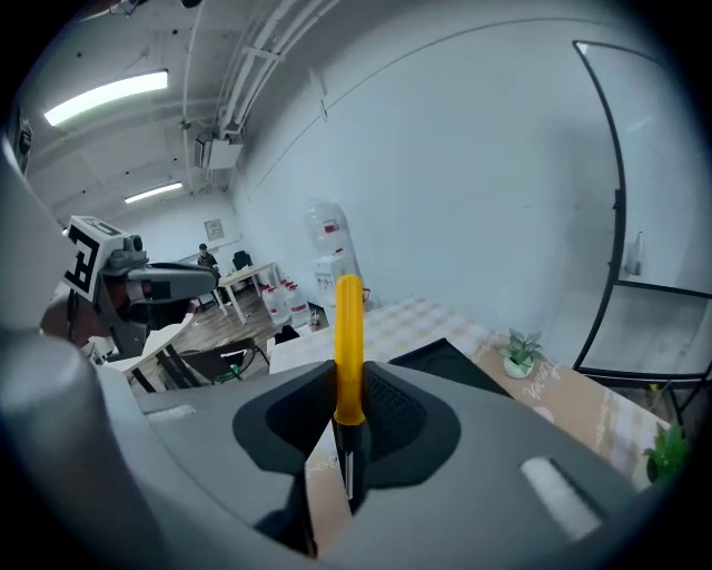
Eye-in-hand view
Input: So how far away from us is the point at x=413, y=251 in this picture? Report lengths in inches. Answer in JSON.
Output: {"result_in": 41.9}
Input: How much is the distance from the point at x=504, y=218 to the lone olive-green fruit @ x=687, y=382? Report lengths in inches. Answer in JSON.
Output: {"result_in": null}
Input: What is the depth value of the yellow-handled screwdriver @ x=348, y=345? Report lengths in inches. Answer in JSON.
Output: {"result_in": 3.9}
